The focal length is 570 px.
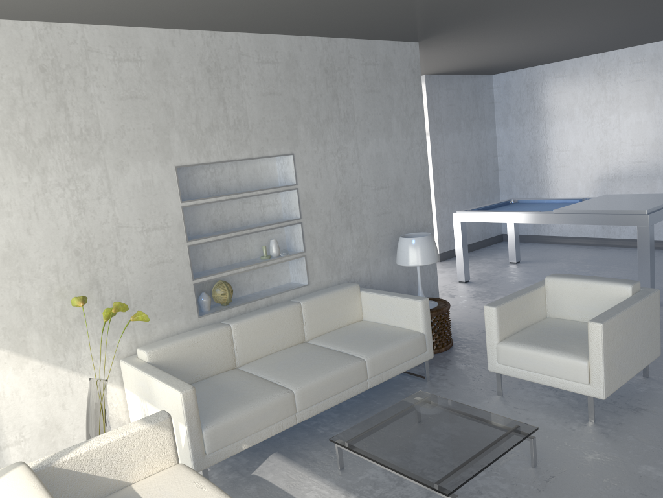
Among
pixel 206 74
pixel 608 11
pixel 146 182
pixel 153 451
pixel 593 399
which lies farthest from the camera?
pixel 608 11

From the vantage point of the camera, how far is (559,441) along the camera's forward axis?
10.1 ft

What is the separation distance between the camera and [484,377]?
4.00 m

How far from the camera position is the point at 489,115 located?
8.49 m

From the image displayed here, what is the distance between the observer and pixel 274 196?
4.34 m

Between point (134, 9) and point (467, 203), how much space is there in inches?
239

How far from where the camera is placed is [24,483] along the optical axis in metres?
1.97

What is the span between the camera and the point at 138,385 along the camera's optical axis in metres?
3.22

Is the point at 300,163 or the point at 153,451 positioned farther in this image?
the point at 300,163

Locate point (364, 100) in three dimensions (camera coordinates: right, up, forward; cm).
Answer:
(26, 119, 460)

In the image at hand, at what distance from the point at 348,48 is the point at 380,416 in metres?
2.80

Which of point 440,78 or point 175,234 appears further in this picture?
point 440,78

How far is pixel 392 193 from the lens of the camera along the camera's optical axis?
4.88 m

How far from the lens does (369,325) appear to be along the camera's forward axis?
4188 millimetres

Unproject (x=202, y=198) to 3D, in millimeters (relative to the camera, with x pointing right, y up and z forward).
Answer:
(-832, 325, 3716)

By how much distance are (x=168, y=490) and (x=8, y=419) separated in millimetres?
1279

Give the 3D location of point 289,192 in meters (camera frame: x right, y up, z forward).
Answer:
(-0.31, 0.42, 4.28)

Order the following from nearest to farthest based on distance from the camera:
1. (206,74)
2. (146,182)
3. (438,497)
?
(438,497), (146,182), (206,74)

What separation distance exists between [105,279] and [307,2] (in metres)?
1.97

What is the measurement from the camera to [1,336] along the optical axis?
9.87ft

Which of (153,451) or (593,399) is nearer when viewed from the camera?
(153,451)

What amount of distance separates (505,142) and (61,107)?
681cm

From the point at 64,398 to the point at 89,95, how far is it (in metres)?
1.71
